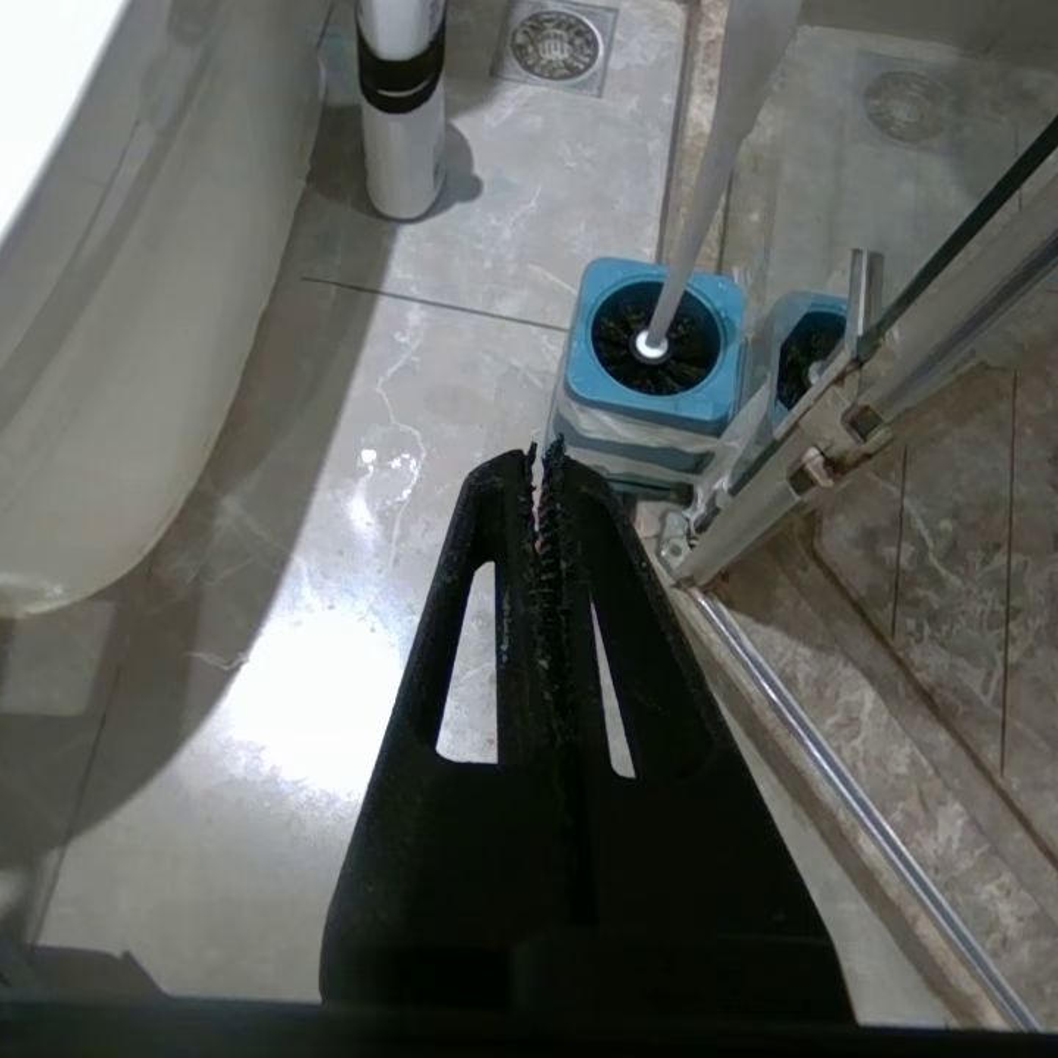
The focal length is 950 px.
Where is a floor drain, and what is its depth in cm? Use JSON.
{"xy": [553, 41], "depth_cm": 85.8}
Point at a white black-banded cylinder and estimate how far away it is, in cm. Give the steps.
Location: (401, 102)
Opposite edges: (362, 110), (444, 110)
Apparent size = 444 − 362 = 82 px
Physical size ≈ 5.9 cm
Depth = focal length × physical size ÷ apparent size = 950 × 5.9 ÷ 82 = 68.4 cm
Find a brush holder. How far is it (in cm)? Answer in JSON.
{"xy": [656, 346], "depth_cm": 57.1}
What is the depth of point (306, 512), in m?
0.713
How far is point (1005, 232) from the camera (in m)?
0.285
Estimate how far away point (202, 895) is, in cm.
63.5
